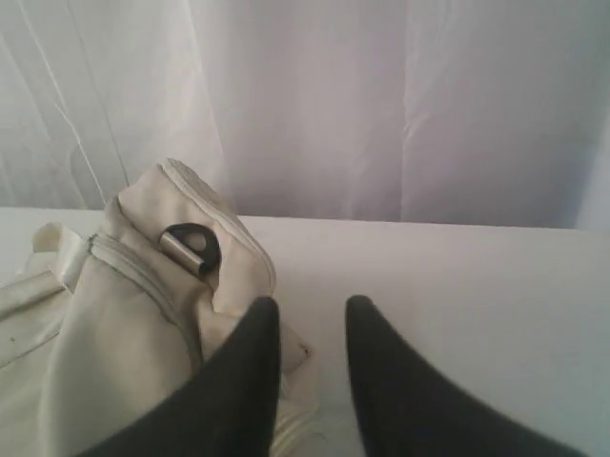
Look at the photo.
measured distance the pale curtain at <381, 106> to the spot at <524, 106> (centimeters):
15.9
the spot at <372, 166> to the spot at <579, 188> straight line (centimeters):
25.9
the pale curtain at <381, 106> depth (centimeters):
55.5
3D distance between the spot at <581, 97> and the spot at <378, 97> (centimeters):
21.9
camera range to the spot at <579, 188> (centimeters):
59.3
the spot at <378, 97> z distance from camera (centimeters):
54.9
which farther the spot at <372, 166> vs the spot at <581, 97>:
spot at <372, 166>
